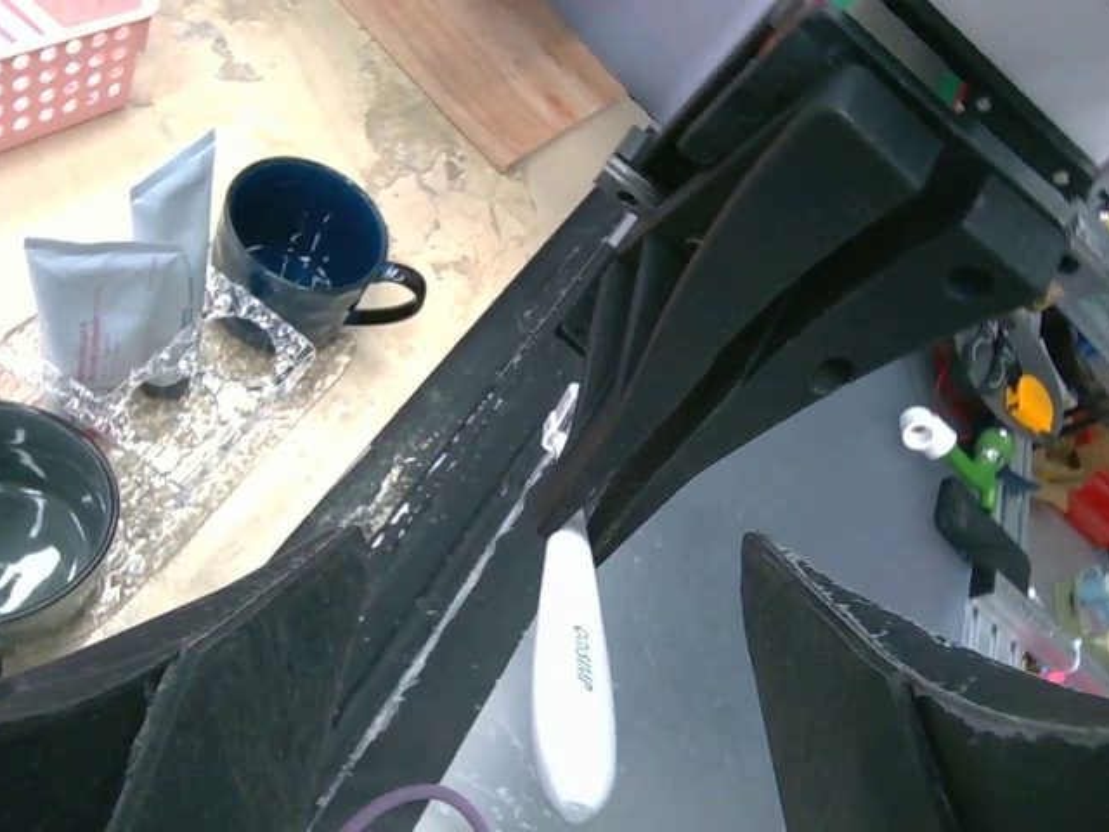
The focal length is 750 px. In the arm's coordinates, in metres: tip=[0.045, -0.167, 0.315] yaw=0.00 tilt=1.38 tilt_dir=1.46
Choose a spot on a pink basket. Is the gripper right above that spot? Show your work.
Pink basket: at (25, 68)
Where the gripper would land: (255, 720)
Error right in the image: about -0.190 m
Error up in the image: about 0.294 m
Image right, in the arm's axes = (cos(yaw), sin(yaw)) = (cos(0.00), sin(0.00)) = (1.000, 0.000)
Image up, in the arm's axes = (-sin(yaw), cos(yaw)) = (0.000, 1.000)
Move = error right * image right + error up * image up = -0.190 * (1.000, 0.000) + 0.294 * (0.000, 1.000) = (-0.190, 0.294) m
Target = tip + move = (0.045, -0.167) + (-0.190, 0.294) = (-0.145, 0.127) m
Distance to move = sqrt((-0.190)^2 + 0.294^2) = 0.350 m
Lined up (within 0.02 m)? 0.350 >= 0.02, so no
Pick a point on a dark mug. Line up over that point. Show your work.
Dark mug: at (300, 247)
Where the gripper would land: (255, 720)
Error right in the image: about -0.037 m (measured in the arm's xy plane; from this camera angle, the point appears right of the landing spot)
Error up in the image: about 0.273 m
Image right, in the arm's axes = (cos(yaw), sin(yaw)) = (cos(0.00), sin(0.00)) = (1.000, 0.000)
Image up, in the arm's axes = (-sin(yaw), cos(yaw)) = (0.000, 1.000)
Move = error right * image right + error up * image up = -0.037 * (1.000, 0.000) + 0.273 * (0.000, 1.000) = (-0.037, 0.273) m
Target = tip + move = (0.045, -0.167) + (-0.037, 0.273) = (0.008, 0.106) m
Distance to move = sqrt((-0.037)^2 + 0.273^2) = 0.275 m
Lined up to begin with (within 0.02 m)? 0.275 >= 0.02, so no
